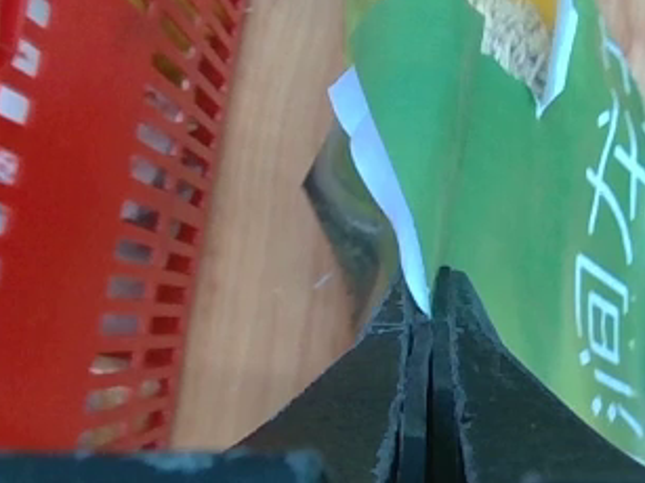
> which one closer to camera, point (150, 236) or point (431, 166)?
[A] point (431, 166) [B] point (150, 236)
A
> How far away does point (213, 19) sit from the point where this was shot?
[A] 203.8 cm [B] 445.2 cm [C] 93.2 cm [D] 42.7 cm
D
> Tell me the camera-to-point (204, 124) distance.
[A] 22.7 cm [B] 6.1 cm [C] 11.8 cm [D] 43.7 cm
D
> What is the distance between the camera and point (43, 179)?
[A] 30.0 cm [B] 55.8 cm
A
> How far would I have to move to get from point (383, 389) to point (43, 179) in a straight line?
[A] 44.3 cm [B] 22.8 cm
B
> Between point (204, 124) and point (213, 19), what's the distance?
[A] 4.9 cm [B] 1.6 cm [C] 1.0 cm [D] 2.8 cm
A
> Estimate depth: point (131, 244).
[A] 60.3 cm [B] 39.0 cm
B
